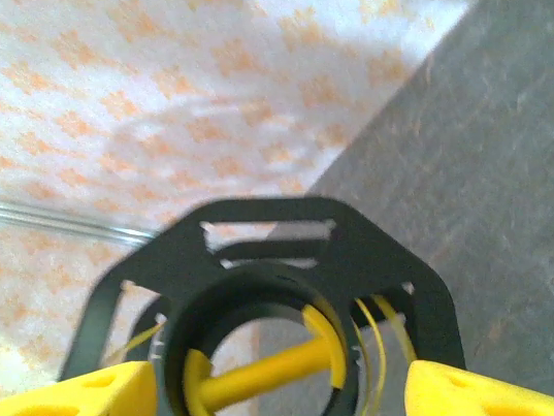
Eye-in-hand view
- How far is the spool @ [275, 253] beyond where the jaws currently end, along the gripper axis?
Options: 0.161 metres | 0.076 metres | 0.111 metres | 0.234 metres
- 0.234 metres
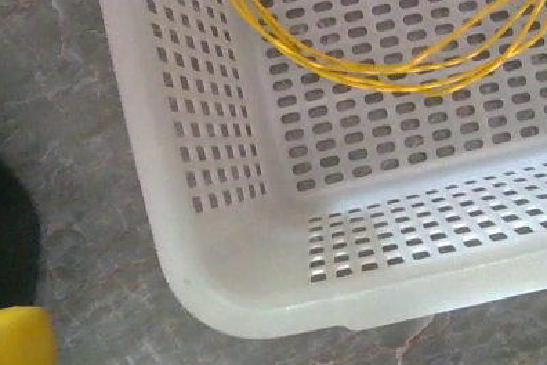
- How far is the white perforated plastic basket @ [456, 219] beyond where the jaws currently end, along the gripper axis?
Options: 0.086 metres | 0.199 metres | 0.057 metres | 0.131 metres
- 0.131 metres
